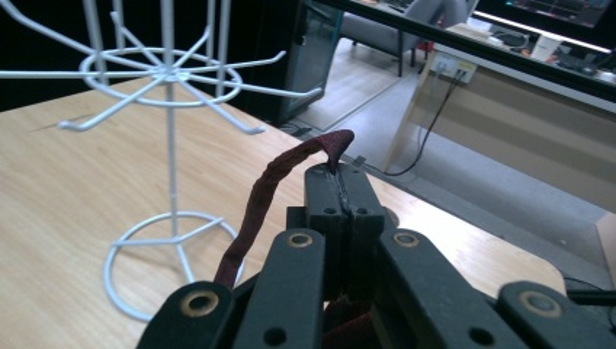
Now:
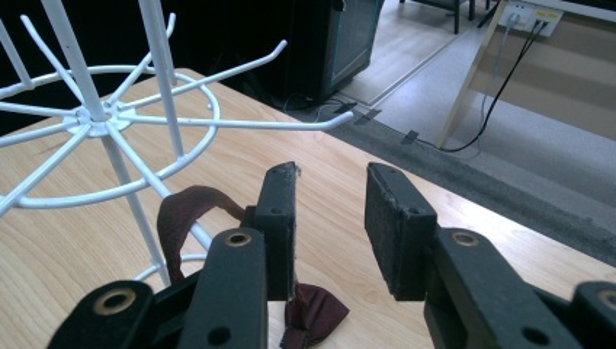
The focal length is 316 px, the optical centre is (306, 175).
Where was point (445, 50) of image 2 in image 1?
[390, 89]
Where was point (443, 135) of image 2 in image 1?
[387, 162]
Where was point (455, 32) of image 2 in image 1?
[399, 75]
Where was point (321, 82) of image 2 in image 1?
[281, 104]
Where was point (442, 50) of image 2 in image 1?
[388, 89]
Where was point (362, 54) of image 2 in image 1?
[318, 85]
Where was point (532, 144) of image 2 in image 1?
[460, 173]
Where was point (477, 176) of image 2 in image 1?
hidden
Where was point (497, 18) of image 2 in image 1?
[429, 64]
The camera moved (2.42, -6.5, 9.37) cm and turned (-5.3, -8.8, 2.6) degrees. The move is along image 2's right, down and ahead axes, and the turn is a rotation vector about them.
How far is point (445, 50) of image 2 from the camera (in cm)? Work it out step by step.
Same point in image 1: (390, 89)
Lens distortion: small
Corrected for the turn = (390, 89) rotated by (5.3, 8.8, -2.6) degrees = (443, 46)
Shift in y = 46 - 50 = -4 px, too small to triangulate
Depth ≈ 252.6 cm
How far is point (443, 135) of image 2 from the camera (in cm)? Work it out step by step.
Same point in image 1: (387, 162)
Lens distortion: small
Corrected for the turn = (387, 162) rotated by (5.3, 8.8, -2.6) degrees = (441, 126)
Shift in y = 126 - 135 = -9 px, too small to triangulate
Depth ≈ 153.6 cm
